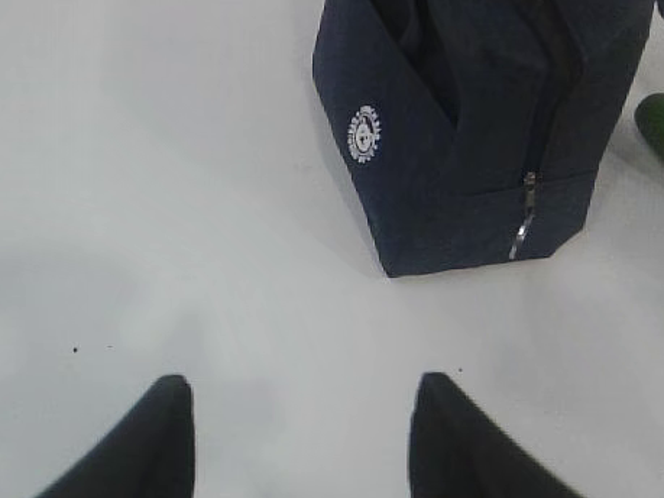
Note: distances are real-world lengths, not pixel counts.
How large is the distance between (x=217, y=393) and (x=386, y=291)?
10.7 centimetres

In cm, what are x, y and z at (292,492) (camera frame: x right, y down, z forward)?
(-1.8, 10.9, 32.1)

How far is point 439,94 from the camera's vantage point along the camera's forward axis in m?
0.34

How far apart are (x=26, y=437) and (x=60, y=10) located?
1.095 feet

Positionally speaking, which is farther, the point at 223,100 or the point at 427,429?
the point at 223,100

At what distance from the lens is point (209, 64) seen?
0.49 metres

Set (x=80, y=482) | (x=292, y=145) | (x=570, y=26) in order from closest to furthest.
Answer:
(x=80, y=482) < (x=570, y=26) < (x=292, y=145)

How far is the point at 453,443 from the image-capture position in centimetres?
9.4

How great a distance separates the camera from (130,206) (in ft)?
1.35

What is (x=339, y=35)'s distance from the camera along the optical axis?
416 mm

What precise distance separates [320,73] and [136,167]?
132mm

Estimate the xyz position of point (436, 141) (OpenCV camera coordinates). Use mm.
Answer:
(51, -53, 350)

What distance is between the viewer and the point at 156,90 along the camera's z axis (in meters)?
0.47

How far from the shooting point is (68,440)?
327 millimetres

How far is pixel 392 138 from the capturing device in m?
0.38

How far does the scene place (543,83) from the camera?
12.73 inches

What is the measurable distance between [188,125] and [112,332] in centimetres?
15.7

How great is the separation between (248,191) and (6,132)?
0.16 meters

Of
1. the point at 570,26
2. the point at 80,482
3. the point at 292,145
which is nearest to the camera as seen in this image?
the point at 80,482

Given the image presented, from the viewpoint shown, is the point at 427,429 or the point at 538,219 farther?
the point at 538,219

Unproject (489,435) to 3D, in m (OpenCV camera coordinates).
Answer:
(0.021, 0.025, 0.097)

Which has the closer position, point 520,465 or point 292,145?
point 520,465

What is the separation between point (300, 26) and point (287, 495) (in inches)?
13.52
